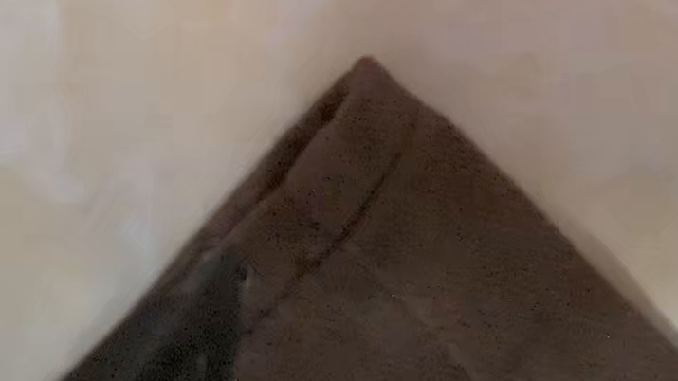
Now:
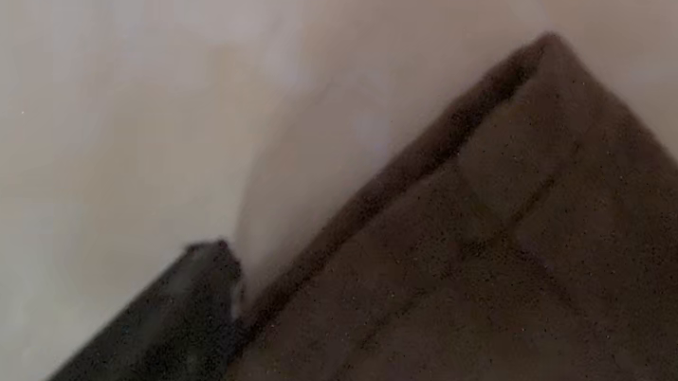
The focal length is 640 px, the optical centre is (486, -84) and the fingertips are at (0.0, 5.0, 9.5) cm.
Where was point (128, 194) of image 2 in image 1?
out of view
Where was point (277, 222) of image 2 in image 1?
[51, 337]
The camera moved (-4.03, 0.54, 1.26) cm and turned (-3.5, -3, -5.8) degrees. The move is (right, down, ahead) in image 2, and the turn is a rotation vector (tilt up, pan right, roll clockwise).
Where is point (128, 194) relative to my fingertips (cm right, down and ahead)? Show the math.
In image 1: out of view, so can't triangulate
Estimated depth: about 10.2 cm
Right of the camera: about -5.7 cm
Down from the camera: about 4.2 cm
From the fingertips = (right, down, depth) - fingertips = (-5.7, 4.2, 10.2) - (0.0, 5.0, 9.5) = (-5.7, -0.8, 0.7) cm
Between the fingers? no
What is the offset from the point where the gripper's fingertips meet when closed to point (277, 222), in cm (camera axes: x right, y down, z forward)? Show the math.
In image 1: (51, 337)
Lens distortion: small
Without the rotation = (51, 337) rotated by (3.5, 3, 5.8) degrees = (77, 230)
Parallax in x = 77 - 277 = -200 px
Pixels from centre = 77 - 486 = -409 px
Depth = (focal length * move right - pixels from centre * move ahead) / parallax = (640 * (-4.03) - (-409) * 1.26) / (-200) = (-2579.2 - (-515.34)) / (-200) = -2063.86 / (-200) = 10.3 cm
Right of the camera: about -3.4 cm
Down from the camera: about 4.6 cm
From the fingertips = (right, down, depth) - fingertips = (-3.4, 4.6, 10.3) - (0.0, 5.0, 9.5) = (-3.4, -0.4, 0.8) cm
Between the fingers? maybe
